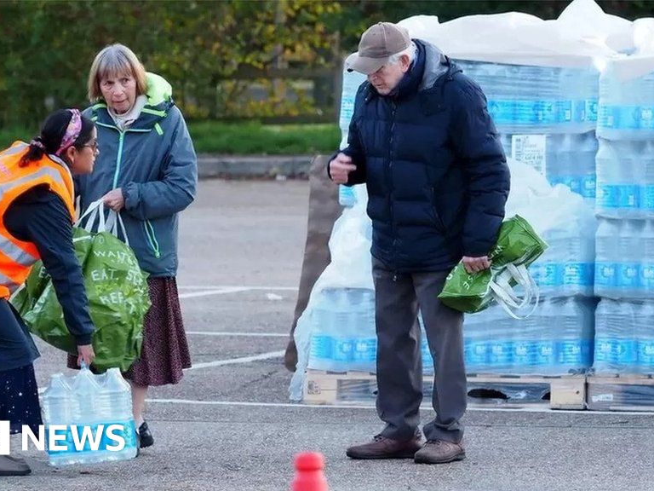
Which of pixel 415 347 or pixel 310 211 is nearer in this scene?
pixel 415 347

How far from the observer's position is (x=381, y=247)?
13.3m

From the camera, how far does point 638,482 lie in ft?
40.9

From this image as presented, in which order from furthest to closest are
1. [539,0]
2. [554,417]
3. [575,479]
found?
[539,0] → [554,417] → [575,479]

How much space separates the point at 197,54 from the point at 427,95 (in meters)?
33.6

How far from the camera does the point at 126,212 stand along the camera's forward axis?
13.3 meters

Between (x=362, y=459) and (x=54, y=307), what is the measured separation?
1.55m

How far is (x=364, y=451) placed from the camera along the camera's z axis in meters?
13.3

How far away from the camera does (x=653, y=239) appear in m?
15.4

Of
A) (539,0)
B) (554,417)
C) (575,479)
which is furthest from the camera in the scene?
(539,0)

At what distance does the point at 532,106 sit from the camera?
51.6ft

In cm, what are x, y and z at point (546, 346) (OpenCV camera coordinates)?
(107, 49, 1550)

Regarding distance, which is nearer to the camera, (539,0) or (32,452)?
(32,452)

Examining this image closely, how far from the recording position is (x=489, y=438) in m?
14.2

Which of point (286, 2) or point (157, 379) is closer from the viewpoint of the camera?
point (157, 379)

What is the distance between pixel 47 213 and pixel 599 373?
13.8ft

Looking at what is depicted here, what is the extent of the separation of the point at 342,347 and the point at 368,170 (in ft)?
8.41

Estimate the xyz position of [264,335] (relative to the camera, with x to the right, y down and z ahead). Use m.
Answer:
(-0.40, 0.57, 20.22)

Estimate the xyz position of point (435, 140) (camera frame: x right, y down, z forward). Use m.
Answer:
(0.44, -0.42, 12.79)

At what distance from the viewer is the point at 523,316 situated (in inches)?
600

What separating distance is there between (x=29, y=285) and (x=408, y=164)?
1.61 metres

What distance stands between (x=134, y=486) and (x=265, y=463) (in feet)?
3.35

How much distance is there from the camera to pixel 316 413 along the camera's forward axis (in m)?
15.4
